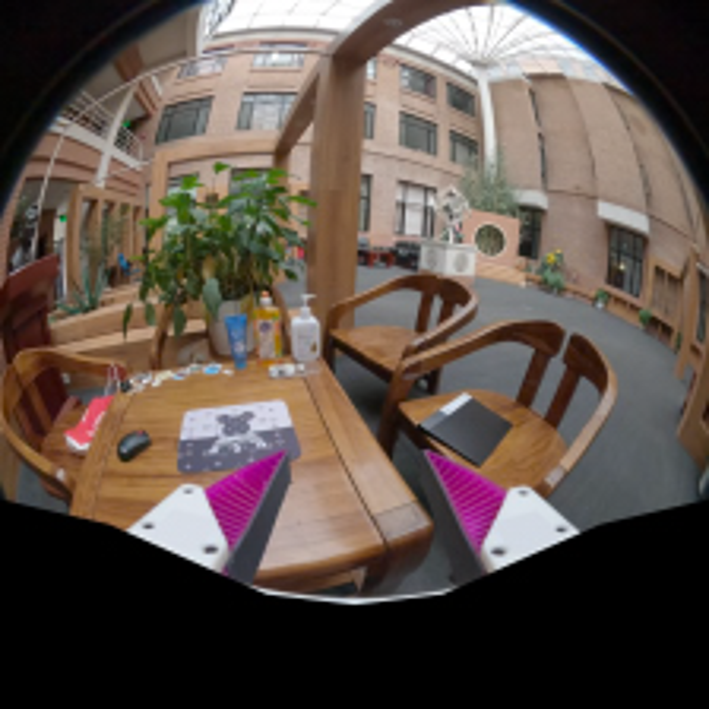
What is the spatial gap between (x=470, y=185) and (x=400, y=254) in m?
3.928

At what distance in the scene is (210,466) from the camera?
1.406 ft

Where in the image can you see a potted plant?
(223,238)

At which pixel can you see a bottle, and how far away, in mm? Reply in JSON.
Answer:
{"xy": [305, 330], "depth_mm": 807}

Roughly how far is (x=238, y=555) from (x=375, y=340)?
142.9 cm

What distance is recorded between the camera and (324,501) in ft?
1.299

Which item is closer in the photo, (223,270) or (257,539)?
(257,539)

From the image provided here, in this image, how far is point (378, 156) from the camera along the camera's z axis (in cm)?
625.5

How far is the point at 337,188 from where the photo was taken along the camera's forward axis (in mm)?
1615

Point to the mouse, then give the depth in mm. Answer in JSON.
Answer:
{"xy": [134, 447], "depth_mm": 402}

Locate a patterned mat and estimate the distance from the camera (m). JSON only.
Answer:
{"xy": [232, 438], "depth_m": 0.510}

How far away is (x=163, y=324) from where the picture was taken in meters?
1.073

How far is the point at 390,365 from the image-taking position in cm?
120.4

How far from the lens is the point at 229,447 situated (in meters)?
0.482

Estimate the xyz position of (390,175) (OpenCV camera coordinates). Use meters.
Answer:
(1.021, -5.047, 6.638)

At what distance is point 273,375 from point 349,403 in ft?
0.778

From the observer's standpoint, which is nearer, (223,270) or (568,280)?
(223,270)

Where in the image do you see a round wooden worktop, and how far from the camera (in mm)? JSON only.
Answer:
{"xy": [318, 476], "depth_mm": 446}

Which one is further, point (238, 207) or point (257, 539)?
point (238, 207)

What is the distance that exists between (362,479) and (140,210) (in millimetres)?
8008

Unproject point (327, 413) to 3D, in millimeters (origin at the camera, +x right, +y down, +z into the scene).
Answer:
(-62, 134, 614)

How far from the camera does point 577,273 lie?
5.523m
